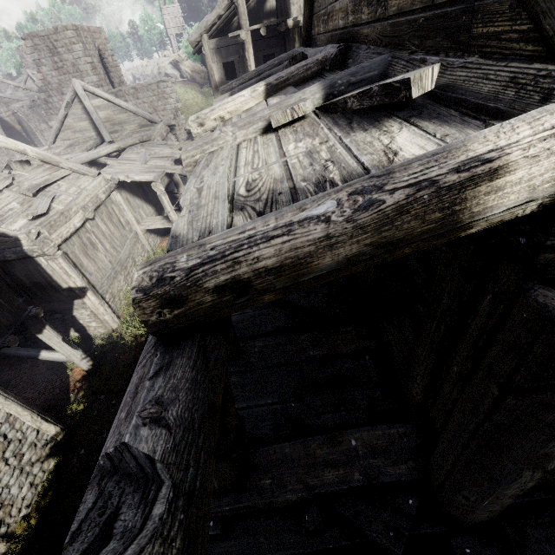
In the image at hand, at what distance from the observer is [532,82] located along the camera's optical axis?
1.32 m

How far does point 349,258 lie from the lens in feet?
4.07

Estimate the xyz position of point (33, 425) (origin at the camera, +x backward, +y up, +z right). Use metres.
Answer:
(-7.29, -3.88, -6.41)

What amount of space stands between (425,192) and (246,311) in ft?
13.0

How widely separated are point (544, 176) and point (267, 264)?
1155mm

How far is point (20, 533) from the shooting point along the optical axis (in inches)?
253

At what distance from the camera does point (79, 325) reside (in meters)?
11.6

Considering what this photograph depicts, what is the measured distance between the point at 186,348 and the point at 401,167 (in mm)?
1338

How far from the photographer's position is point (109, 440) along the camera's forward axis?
47.8 inches

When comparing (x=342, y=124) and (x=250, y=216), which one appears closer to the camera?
(x=250, y=216)

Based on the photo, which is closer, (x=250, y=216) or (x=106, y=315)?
(x=250, y=216)

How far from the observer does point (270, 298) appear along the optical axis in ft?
4.52

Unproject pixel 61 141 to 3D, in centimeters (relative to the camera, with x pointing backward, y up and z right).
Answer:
(-2009, 983, -1567)

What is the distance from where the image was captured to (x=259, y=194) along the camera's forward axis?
1.84 meters

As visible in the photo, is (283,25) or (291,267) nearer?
(291,267)

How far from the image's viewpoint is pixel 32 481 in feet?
23.2

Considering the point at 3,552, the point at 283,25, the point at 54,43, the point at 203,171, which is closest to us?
the point at 203,171

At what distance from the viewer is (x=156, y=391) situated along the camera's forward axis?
1.27 metres

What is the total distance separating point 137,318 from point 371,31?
10.7 m

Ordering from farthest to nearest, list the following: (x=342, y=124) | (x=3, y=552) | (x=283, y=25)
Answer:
(x=283, y=25) → (x=3, y=552) → (x=342, y=124)

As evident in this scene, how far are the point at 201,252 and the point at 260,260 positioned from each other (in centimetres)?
29

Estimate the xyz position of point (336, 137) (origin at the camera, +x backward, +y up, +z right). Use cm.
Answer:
(-209, 106, 45)

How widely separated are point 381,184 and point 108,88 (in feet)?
110
